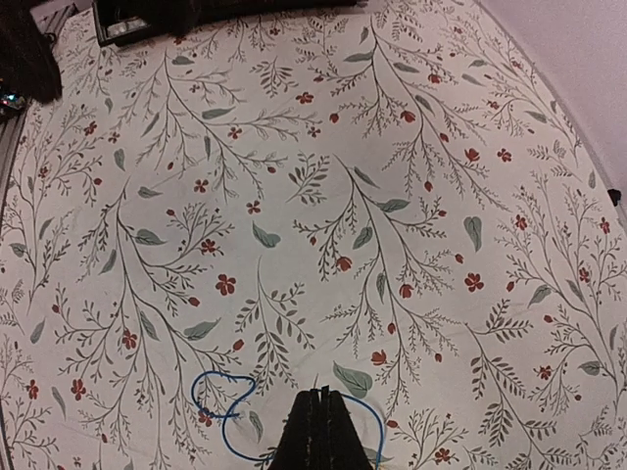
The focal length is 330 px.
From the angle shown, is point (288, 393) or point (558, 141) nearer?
point (288, 393)

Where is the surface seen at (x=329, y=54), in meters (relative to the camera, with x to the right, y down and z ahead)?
(0.017, -0.205, 0.346)

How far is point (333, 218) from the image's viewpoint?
0.893 feet

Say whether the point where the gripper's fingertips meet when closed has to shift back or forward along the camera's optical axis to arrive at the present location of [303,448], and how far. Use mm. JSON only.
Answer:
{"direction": "back", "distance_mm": 30}

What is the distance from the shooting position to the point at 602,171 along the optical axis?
30.6 centimetres

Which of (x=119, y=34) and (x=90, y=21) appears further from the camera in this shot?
(x=90, y=21)

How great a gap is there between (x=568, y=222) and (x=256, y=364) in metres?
0.322

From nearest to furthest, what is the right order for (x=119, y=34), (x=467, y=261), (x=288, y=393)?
(x=288, y=393) < (x=467, y=261) < (x=119, y=34)

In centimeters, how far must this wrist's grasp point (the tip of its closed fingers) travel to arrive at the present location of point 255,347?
15.3

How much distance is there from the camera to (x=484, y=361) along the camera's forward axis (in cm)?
22.9

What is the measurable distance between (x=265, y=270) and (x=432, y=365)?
149 mm

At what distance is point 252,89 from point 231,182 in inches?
4.48

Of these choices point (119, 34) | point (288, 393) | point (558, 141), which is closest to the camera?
point (288, 393)

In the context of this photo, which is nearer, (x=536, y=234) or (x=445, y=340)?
(x=445, y=340)

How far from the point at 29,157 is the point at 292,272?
0.364 m

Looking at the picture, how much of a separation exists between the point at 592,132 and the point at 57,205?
2.109ft

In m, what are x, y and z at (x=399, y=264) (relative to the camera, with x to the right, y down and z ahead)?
(0.067, 0.025, 0.258)

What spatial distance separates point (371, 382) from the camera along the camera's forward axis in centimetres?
22.7

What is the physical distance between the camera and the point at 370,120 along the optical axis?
30.9 cm

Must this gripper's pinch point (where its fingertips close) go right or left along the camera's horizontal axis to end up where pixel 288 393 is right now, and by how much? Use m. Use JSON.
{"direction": "left", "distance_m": 0.020}

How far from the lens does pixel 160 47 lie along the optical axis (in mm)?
360

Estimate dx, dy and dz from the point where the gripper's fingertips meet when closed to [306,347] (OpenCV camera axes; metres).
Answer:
(-0.008, 0.032, 0.143)

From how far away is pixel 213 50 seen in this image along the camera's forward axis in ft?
1.154

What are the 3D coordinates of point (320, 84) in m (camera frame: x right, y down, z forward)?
(0.006, -0.155, 0.327)

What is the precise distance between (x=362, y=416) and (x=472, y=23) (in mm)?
507

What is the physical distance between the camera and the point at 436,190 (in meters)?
0.282

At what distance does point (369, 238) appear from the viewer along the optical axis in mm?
267
